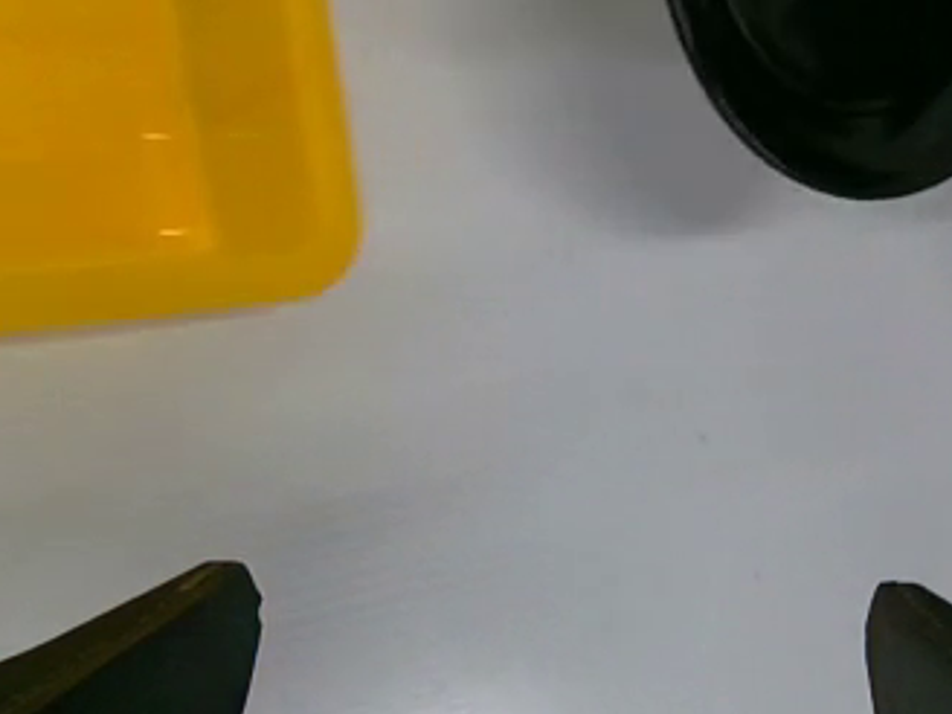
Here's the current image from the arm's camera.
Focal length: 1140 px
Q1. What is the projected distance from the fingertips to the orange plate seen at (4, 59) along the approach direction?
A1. approximately 0.167 m

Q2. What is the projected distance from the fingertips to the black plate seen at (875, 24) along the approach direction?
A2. approximately 0.204 m

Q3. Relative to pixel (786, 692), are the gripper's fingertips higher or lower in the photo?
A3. higher

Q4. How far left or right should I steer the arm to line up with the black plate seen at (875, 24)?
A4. right 0.078 m

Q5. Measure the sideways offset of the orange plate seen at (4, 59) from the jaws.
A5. left 0.140 m

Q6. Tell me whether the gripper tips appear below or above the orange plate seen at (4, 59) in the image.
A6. below

